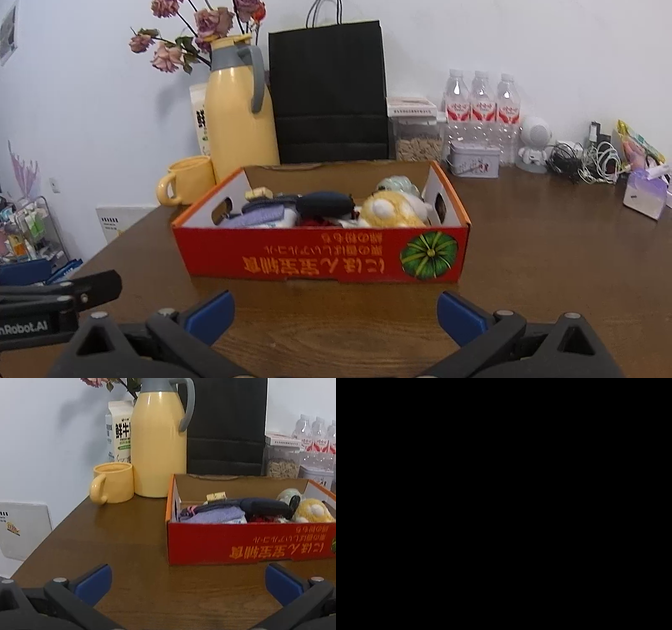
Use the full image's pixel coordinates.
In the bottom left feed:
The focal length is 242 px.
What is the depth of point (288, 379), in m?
0.68
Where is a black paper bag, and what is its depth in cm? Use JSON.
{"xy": [226, 422], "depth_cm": 65.1}
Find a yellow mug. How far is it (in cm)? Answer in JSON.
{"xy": [113, 487], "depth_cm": 53.1}
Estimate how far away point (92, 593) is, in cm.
11.0
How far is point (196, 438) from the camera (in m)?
0.67
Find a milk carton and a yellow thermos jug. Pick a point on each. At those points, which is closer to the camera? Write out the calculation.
Milk carton: at (120, 432), depth ≈ 60.4 cm
Yellow thermos jug: at (159, 436), depth ≈ 52.6 cm
Compare the depths: 52.6 < 60.4
Closer: yellow thermos jug
